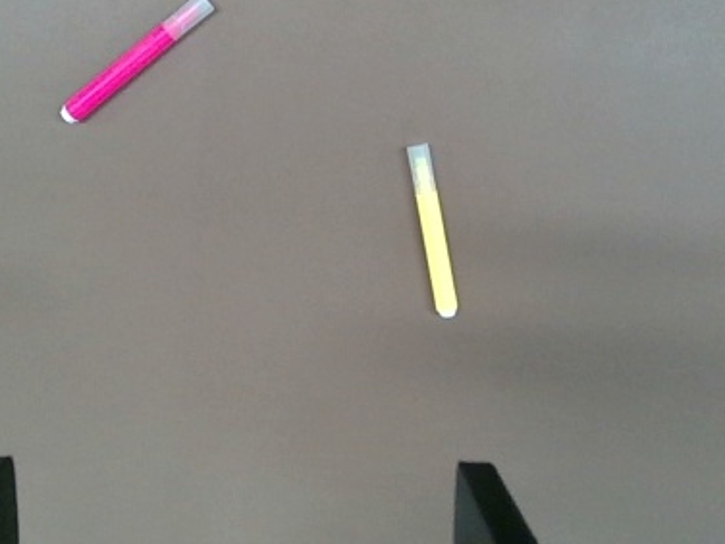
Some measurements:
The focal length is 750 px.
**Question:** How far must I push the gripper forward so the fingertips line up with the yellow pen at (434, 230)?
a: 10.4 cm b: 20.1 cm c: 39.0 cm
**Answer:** c

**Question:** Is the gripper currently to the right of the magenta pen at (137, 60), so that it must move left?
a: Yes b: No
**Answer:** a

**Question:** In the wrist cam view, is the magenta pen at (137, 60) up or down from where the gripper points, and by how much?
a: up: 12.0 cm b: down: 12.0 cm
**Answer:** a

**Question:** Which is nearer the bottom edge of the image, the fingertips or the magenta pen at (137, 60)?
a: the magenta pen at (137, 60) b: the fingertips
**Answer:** b

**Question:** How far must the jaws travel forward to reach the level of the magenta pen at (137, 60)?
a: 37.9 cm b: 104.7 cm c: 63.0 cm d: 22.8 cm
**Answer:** a

